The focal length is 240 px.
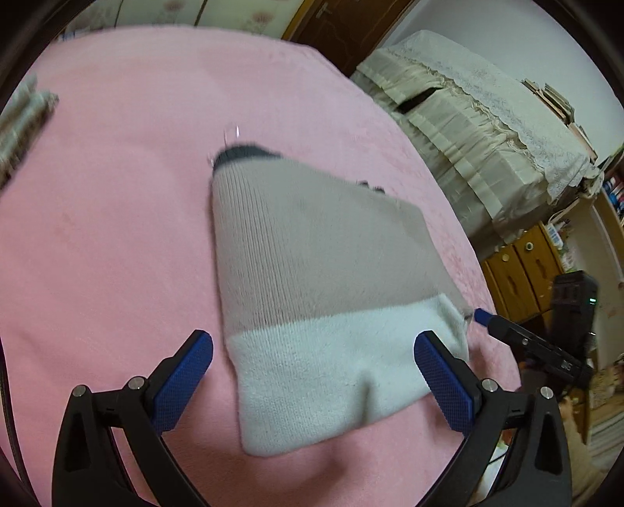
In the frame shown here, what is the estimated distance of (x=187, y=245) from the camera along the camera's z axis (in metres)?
0.176

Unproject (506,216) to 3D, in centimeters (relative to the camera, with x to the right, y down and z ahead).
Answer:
(83.4, -20.7, 75.7)

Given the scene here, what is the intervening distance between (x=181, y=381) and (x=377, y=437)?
175mm

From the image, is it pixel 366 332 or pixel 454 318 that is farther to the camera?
pixel 454 318

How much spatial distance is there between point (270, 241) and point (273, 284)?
0.103ft

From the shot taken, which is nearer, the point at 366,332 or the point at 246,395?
the point at 246,395

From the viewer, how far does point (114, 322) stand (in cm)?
12.1

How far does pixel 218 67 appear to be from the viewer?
385 mm

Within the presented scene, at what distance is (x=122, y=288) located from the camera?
0.441ft

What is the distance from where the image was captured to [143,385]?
0.062m

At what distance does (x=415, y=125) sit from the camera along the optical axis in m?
0.997

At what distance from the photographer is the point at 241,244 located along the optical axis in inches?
6.21

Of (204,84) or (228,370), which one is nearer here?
(228,370)

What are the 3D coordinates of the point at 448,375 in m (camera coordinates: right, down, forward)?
(0.052, 0.041, 0.072)

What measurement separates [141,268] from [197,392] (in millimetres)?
99

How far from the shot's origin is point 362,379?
0.474 feet

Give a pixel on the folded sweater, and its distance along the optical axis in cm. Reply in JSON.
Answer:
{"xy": [312, 273], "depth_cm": 16.3}

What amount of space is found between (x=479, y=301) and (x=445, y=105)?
106.9 cm

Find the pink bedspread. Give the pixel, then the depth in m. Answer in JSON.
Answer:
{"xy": [109, 234], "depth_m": 0.145}
